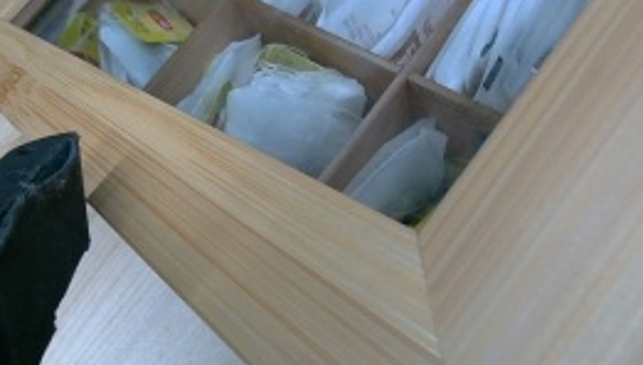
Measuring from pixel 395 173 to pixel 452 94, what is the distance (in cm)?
2.7

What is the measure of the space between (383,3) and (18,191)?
136 millimetres

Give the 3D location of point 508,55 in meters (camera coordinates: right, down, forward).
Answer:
(0.050, -0.035, 0.154)

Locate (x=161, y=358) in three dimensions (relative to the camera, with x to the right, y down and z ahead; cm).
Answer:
(-6.6, 7.2, 21.1)

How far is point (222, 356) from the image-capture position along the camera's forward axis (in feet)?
0.683

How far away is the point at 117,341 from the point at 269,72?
13.3 centimetres

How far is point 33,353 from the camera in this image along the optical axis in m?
0.077

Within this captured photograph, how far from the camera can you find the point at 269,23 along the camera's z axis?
17.8cm

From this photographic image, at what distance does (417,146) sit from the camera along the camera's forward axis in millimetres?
162

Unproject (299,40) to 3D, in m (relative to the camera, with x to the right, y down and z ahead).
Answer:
(-0.008, -0.046, 0.175)

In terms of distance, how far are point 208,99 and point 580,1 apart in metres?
0.110

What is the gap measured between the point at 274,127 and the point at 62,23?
0.357 feet

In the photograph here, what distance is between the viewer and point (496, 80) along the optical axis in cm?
15.2

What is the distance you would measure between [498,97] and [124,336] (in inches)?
6.73

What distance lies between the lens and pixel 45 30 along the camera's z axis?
201mm

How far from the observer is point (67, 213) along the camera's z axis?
8.9 cm

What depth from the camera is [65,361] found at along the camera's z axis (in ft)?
0.715

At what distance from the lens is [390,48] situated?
0.168 meters

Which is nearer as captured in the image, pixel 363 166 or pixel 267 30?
pixel 363 166
